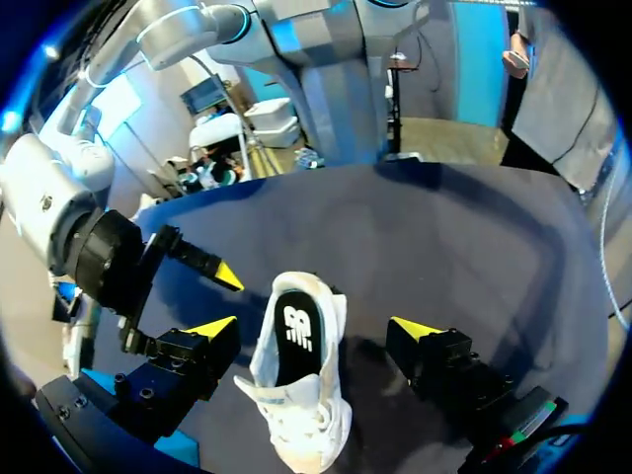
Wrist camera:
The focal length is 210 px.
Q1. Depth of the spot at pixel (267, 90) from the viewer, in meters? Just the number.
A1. 1.768

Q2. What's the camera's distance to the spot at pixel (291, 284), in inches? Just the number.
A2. 8.8

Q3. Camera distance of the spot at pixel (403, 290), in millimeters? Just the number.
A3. 292

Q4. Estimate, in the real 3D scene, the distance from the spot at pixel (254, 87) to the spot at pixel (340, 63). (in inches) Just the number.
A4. 74.3

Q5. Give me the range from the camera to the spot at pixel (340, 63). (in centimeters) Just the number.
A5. 44.5

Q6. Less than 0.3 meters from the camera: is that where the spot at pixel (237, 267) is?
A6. No

